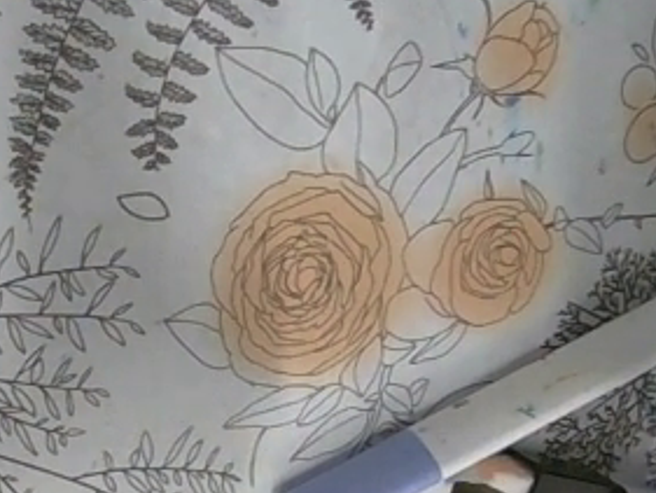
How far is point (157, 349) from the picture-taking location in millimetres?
175

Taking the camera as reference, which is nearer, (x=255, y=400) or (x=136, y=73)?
(x=136, y=73)

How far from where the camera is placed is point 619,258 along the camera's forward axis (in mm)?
225

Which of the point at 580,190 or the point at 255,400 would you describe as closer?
the point at 255,400

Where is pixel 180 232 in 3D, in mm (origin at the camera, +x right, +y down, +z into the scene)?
(-25, -2, 172)

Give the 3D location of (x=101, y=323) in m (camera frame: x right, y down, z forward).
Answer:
(-0.039, 0.013, 0.168)

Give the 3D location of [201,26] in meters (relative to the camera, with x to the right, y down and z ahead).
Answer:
(-0.021, -0.035, 0.166)

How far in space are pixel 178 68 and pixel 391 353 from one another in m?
0.071

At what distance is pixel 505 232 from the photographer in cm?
20.8

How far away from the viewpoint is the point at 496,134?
0.201m

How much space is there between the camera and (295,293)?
0.186 metres

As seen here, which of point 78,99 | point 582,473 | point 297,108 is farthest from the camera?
point 582,473

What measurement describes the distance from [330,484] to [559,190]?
74 millimetres

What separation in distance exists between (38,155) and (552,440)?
13.2 centimetres

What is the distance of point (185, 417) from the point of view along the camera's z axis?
0.590ft

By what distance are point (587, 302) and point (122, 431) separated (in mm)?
105

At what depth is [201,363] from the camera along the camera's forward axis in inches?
7.07

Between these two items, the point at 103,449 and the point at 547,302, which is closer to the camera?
the point at 103,449

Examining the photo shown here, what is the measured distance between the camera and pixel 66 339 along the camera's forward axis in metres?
0.165

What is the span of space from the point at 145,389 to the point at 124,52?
0.057 metres

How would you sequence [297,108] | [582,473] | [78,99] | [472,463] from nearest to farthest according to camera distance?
[78,99]
[297,108]
[472,463]
[582,473]

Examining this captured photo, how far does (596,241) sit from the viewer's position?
0.723 feet

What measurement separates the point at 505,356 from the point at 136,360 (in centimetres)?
8.2
